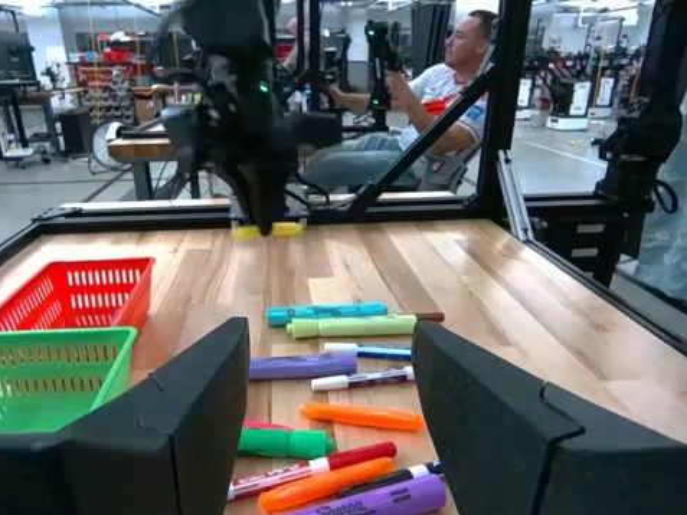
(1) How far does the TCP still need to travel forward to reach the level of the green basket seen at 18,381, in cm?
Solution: The green basket seen at 18,381 is 20.7 cm ahead.
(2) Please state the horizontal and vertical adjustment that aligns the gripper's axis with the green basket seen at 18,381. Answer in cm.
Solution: Move the gripper 22.6 cm left and 15.1 cm down.
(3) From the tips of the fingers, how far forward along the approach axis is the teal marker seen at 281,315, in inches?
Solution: Around 12.8 in to go.
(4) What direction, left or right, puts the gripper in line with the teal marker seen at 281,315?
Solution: Left, no doubt.
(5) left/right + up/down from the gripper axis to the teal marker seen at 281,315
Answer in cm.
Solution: The alignment correction needed for the teal marker seen at 281,315 in the gripper's frame is 2.8 cm left and 15.3 cm down.
